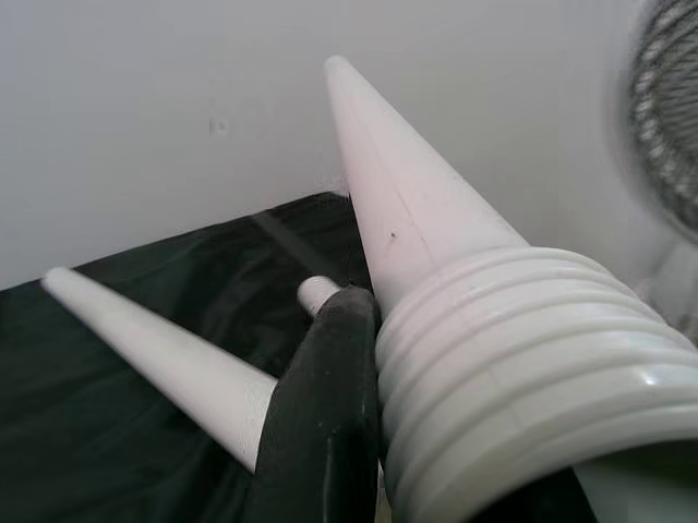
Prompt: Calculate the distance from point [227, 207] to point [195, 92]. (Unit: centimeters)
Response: ~12 cm

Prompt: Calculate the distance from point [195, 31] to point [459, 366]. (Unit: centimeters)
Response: ~47 cm

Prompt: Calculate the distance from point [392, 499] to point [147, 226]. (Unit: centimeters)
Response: ~45 cm

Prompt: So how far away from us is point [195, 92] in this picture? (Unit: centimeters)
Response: ~45 cm

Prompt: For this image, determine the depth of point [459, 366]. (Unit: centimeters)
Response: ~6 cm

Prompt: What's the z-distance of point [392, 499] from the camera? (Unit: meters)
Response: ~0.07 m

